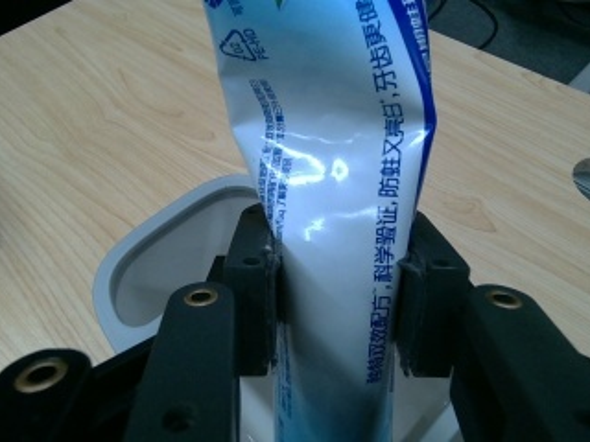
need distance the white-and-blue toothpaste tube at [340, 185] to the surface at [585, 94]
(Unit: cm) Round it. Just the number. 36
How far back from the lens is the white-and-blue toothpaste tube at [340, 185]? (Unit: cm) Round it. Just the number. 8
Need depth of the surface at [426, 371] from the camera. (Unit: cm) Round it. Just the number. 8
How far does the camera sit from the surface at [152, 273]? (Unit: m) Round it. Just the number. 0.15
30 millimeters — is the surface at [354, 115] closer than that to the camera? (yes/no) no
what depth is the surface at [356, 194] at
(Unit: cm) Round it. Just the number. 8
